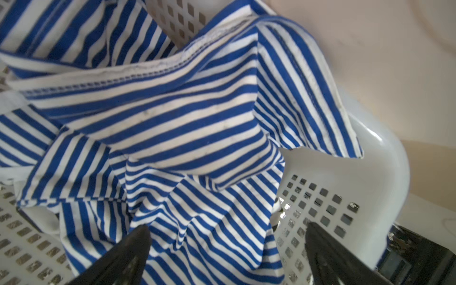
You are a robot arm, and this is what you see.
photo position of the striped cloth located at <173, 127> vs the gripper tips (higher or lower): Higher.
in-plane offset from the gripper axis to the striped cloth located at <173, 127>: Left 3 cm; up 6 cm.
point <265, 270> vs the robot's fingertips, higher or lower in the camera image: Lower.
